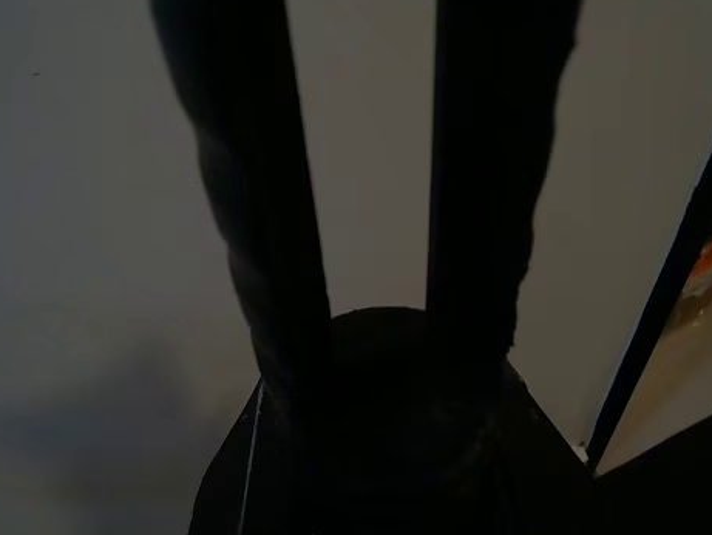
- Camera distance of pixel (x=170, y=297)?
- Roughly 10.3 inches from the viewpoint.
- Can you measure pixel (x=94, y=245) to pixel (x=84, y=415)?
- Estimated: 3.8 inches.
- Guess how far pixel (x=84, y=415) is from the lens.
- About 11.1 inches.
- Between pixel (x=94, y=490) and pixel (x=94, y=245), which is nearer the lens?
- Pixel (x=94, y=245), by the look of it.
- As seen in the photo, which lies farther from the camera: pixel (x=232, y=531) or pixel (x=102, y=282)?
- Pixel (x=102, y=282) is more distant.
